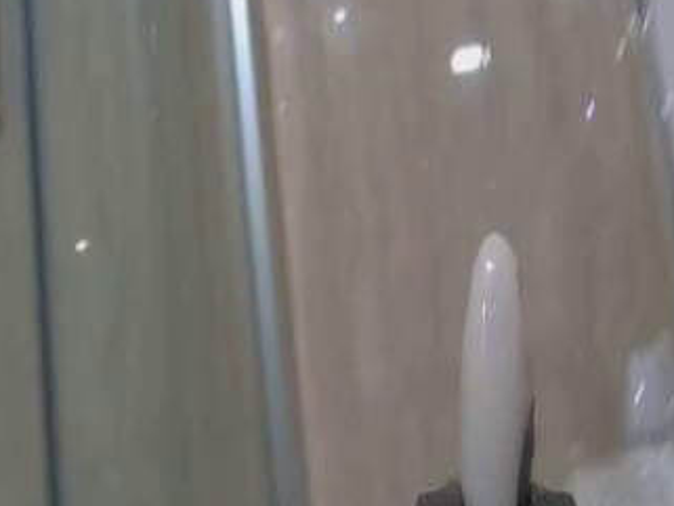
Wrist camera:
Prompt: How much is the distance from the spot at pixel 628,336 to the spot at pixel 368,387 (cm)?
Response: approximately 28.5 cm

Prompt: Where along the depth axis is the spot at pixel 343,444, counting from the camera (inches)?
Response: approximately 28.3 in

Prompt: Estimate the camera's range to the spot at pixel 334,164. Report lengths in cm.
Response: approximately 75.8 cm

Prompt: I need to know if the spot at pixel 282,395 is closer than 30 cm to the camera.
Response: no

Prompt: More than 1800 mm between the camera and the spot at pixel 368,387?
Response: no

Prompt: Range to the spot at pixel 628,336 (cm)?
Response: approximately 70.2 cm

